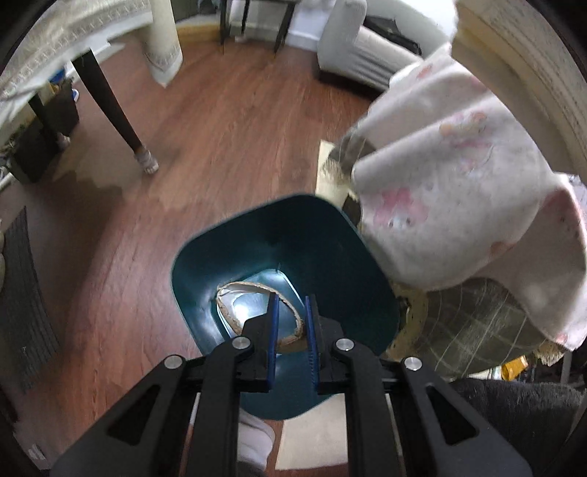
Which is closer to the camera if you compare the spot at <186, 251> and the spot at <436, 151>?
the spot at <436, 151>
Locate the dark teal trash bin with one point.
<330, 250>
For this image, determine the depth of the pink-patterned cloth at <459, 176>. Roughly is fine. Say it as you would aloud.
fifteen centimetres
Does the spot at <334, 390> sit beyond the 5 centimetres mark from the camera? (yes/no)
yes
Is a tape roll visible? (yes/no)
no
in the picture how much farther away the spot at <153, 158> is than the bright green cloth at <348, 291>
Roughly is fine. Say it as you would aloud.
no bright green cloth in view
